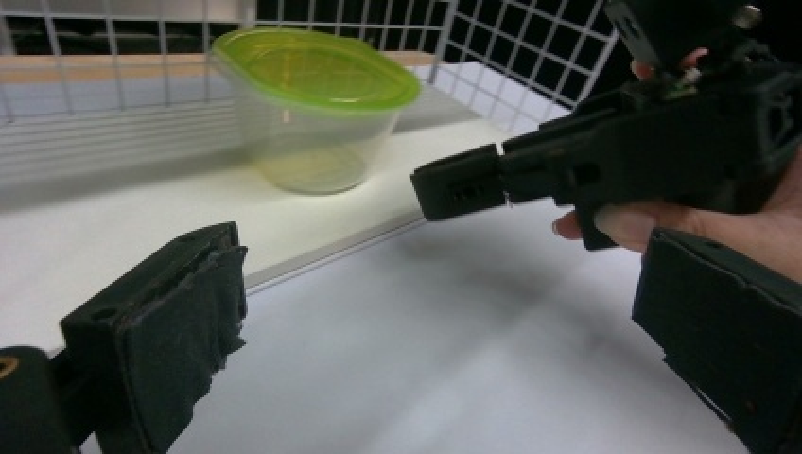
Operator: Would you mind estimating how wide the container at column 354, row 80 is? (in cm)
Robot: That'd be about 9.8 cm.
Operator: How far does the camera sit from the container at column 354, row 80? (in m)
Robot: 0.248 m, roughly.
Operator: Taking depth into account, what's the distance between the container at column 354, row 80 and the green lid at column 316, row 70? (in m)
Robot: It's about 0.023 m.
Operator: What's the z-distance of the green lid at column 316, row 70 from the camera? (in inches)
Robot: It's roughly 9.7 in from the lens.
